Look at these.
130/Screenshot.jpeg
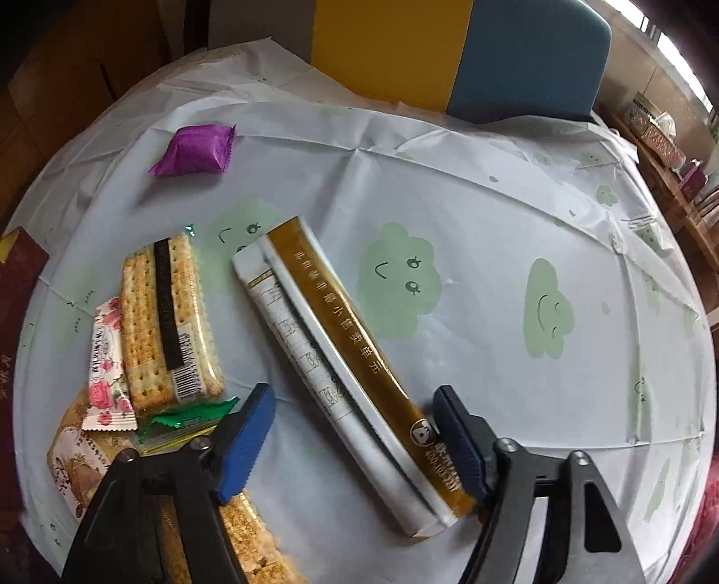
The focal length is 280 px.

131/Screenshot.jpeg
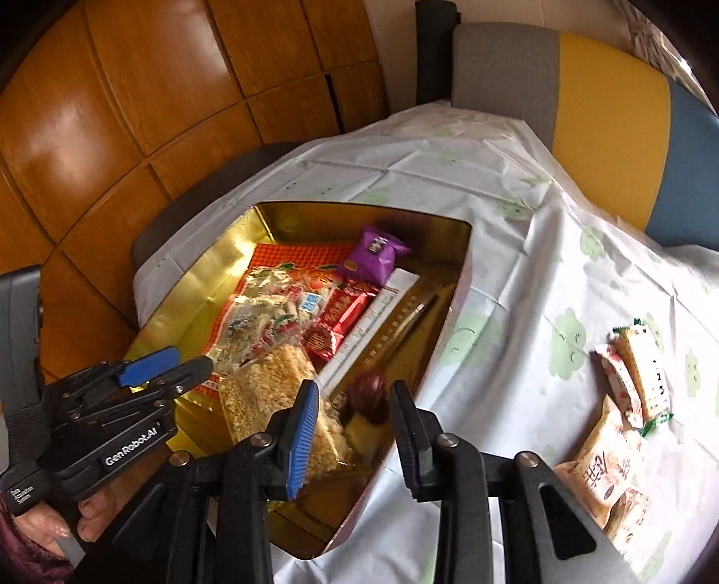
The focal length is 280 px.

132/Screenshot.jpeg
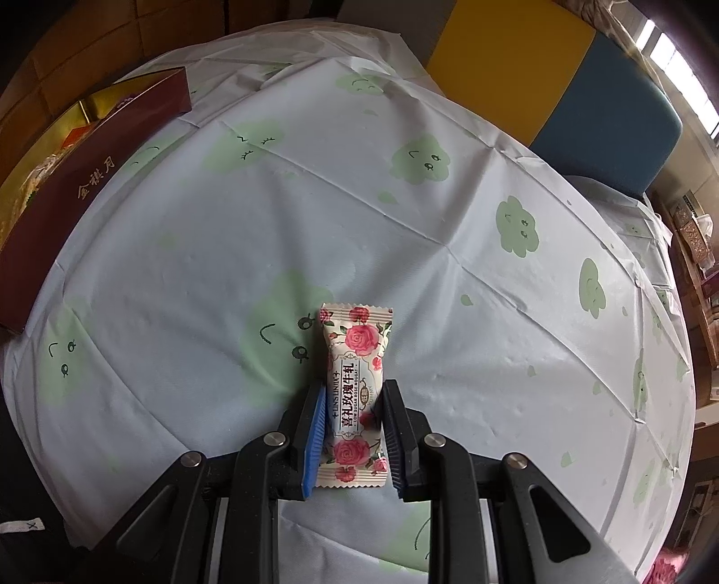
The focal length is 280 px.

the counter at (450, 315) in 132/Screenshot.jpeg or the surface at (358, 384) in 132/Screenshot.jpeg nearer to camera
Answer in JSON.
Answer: {"value": "surface at (358, 384) in 132/Screenshot.jpeg"}
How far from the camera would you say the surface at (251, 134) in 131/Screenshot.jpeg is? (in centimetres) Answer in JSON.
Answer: {"value_cm": 77.8}
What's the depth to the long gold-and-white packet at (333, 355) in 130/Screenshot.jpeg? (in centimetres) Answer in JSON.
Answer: {"value_cm": 11.5}
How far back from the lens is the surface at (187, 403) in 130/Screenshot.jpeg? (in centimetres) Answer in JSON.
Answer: {"value_cm": 10.1}
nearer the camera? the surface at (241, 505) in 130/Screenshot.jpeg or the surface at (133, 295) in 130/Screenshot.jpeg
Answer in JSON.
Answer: {"value": "surface at (241, 505) in 130/Screenshot.jpeg"}
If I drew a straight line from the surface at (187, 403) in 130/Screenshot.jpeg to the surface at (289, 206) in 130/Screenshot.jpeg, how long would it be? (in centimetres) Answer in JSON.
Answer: {"value_cm": 12.1}
